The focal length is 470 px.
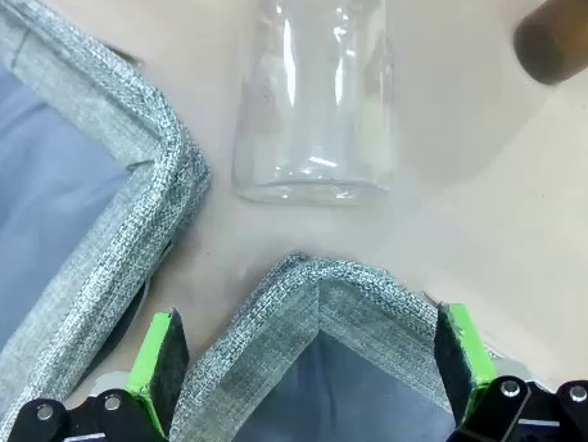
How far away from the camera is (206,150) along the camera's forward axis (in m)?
0.262

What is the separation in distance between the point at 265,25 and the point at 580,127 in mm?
246

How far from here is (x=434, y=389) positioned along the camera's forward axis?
0.845 ft

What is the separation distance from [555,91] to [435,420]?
0.249 metres

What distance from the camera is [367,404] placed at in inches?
9.99

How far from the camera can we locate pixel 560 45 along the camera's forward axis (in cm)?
25.7

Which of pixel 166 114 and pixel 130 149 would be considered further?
pixel 130 149

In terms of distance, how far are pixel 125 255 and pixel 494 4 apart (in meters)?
0.310

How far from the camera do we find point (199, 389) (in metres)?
0.168

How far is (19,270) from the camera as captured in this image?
23.3 cm

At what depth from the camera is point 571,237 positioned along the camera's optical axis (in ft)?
0.960

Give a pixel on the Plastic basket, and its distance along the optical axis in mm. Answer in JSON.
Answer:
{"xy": [130, 154], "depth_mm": 232}

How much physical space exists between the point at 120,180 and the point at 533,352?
0.937ft

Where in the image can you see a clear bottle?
[311,71]

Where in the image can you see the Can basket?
(311, 298)

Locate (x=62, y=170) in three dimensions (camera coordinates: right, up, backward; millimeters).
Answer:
(-131, 27, -239)

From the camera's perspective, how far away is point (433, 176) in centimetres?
28.1

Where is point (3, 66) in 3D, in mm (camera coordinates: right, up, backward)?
(-181, 93, -236)

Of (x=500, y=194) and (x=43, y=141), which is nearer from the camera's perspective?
(x=43, y=141)

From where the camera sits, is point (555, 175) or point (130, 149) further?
point (555, 175)
